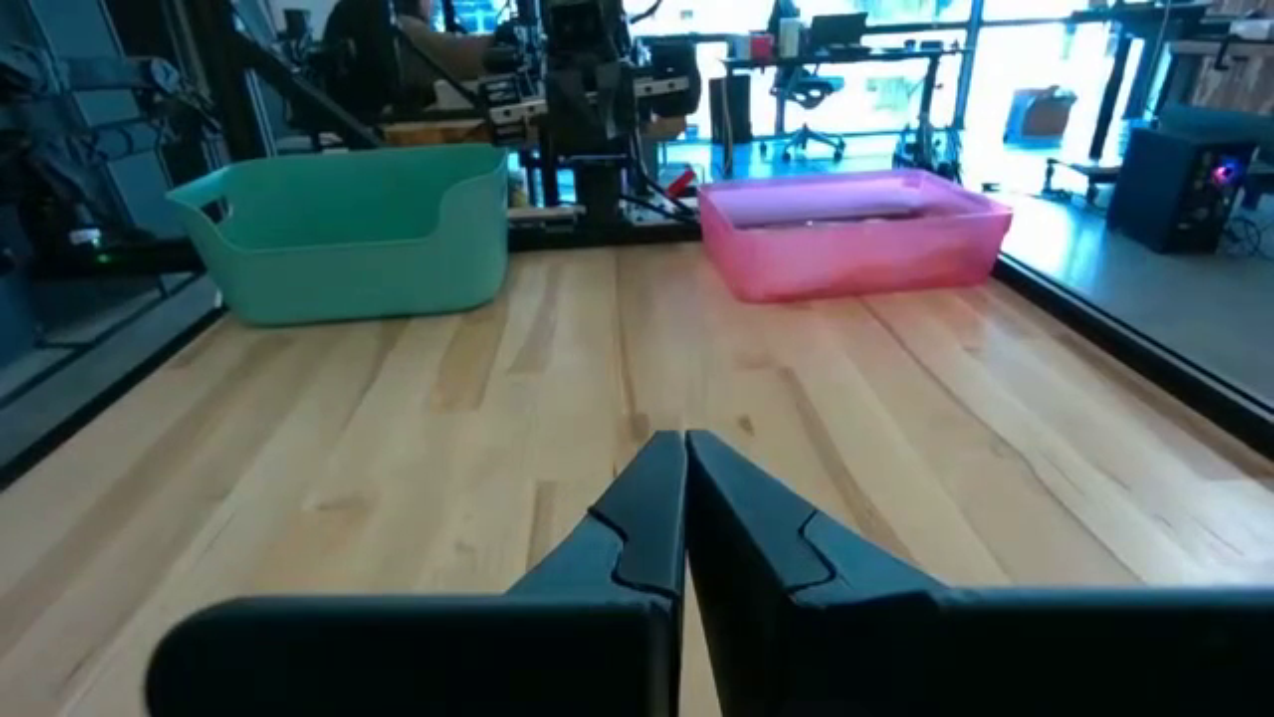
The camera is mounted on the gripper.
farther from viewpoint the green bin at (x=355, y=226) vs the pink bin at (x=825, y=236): The green bin
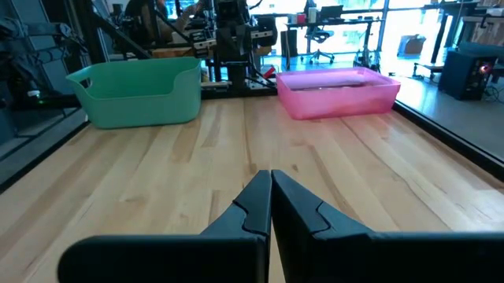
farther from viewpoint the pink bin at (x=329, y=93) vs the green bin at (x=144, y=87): The green bin
